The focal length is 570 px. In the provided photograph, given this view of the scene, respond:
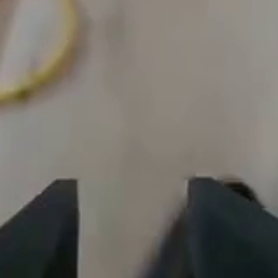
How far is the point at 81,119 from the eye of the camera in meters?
0.168

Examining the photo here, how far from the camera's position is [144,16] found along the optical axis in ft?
0.557

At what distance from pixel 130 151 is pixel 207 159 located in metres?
0.022

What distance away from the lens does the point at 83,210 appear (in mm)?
164

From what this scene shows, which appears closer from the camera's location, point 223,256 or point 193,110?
point 223,256

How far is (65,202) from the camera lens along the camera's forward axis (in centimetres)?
9.3

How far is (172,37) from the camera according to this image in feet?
0.552

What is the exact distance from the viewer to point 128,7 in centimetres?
17.1

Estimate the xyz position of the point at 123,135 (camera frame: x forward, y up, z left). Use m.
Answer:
(0.166, 0.001, 0.005)

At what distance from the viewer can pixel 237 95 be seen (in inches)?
6.48

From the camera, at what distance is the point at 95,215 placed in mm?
164

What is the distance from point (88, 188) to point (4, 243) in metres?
0.089

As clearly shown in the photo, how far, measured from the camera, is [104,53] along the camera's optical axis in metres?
0.169

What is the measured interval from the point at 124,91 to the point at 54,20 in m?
0.032

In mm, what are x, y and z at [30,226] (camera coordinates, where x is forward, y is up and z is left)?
(82, -13, 16)

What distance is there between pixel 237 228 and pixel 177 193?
7.8cm

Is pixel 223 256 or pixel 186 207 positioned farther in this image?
pixel 186 207

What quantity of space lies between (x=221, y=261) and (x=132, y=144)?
7.9 centimetres

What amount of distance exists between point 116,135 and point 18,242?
9.1 centimetres

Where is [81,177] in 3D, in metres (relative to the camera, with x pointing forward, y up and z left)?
(0.165, -0.011, 0.017)
